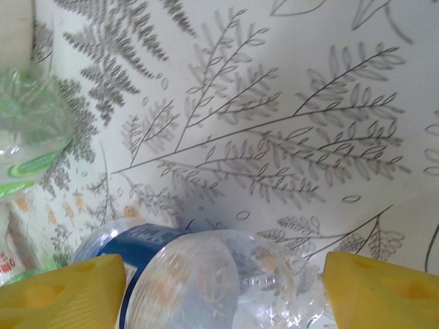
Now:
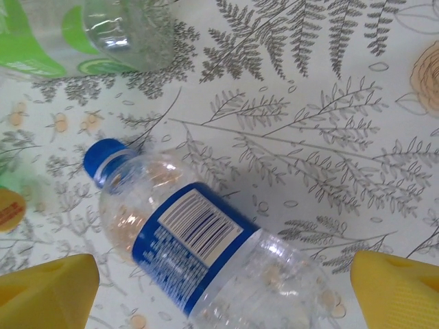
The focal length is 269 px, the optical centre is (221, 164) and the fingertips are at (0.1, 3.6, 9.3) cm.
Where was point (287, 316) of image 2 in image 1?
out of view
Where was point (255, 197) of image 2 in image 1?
[208, 220]
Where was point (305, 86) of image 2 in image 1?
[172, 70]
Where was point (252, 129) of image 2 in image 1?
[163, 150]
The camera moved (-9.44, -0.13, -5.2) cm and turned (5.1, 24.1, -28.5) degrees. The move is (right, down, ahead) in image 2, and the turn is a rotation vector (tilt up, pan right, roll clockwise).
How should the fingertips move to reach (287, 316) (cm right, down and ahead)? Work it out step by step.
In image 1: out of view, so can't triangulate
Estimated depth: about 15.8 cm
Right of the camera: about 3.9 cm
Down from the camera: about 9.1 cm
From the fingertips = (right, down, depth) - fingertips = (3.9, 9.1, 15.8) - (0.1, 3.6, 9.3) = (3.8, 5.5, 6.5) cm
Would the fingertips close on that exact spot? no
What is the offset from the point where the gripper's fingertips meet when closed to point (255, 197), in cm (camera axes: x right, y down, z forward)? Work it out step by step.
In image 1: (208, 220)
Lens distortion: small
Corrected for the turn = (208, 220) rotated by (-5.1, -24.1, 28.5) degrees = (50, 208)
Disparity in x = 50 - 255 = -205 px
Pixels from centre = 50 - 221 = -171 px
Depth = (focal length * move right - pixels from centre * move ahead) / disparity = (269 * (-9.44) - (-171) * (-5.2)) / (-205) = (-2539.36 - 889.2) / (-205) = -3428.56 / (-205) = 16.7 cm
Right of the camera = (x - centre x) * depth / focal length = (255 - 221) * 16.7 / 269 = 2.1 cm
Down from the camera = (y - centre y) * depth / focal length = (197 - 164) * 16.7 / 269 = 2.0 cm
From the fingertips = (right, down, depth) - fingertips = (2.1, 2.0, 16.7) - (0.1, 3.6, 9.3) = (2.0, -1.6, 7.4) cm
Would the fingertips close on that exact spot? no
